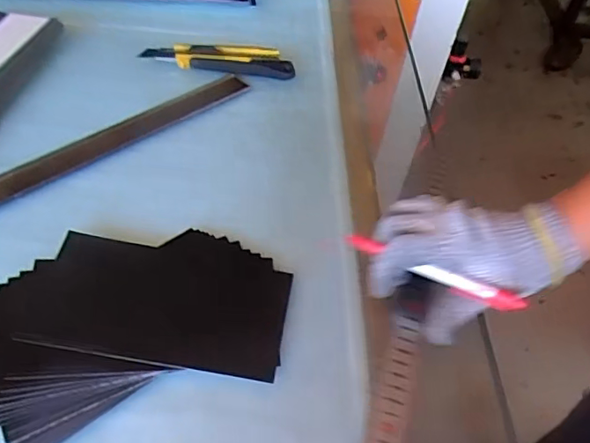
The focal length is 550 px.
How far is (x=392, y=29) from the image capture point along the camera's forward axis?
0.98 metres

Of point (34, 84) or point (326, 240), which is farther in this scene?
point (34, 84)

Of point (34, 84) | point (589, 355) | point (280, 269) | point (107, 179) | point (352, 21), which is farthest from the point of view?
point (589, 355)

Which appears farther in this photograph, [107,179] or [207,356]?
[107,179]

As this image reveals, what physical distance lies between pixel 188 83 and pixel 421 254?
0.35 metres

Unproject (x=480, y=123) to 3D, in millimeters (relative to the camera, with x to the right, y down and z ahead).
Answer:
(635, -334, 1863)

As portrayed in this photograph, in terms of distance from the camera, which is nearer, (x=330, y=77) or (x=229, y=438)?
(x=229, y=438)

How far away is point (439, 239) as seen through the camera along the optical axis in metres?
0.39

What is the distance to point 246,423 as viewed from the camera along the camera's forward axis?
35.8cm

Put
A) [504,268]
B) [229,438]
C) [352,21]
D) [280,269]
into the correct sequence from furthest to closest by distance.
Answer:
[352,21] > [280,269] > [504,268] > [229,438]

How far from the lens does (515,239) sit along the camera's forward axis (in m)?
0.39

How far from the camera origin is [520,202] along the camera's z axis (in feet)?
6.46

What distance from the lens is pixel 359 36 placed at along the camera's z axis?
99.3 centimetres

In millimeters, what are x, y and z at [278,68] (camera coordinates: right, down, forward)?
(-18, -168, 601)

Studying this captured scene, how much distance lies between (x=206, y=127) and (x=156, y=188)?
8.7 centimetres

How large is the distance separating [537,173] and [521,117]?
0.703ft

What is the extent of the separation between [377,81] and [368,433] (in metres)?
0.82

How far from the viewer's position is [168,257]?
0.43 meters

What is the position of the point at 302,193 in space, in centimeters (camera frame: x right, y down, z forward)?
(0.7, -2.5, 49.1)

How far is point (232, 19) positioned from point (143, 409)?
0.54 metres

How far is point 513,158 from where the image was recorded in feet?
6.37

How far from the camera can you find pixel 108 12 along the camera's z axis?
2.362ft

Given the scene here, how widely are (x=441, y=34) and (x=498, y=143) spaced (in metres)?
1.03
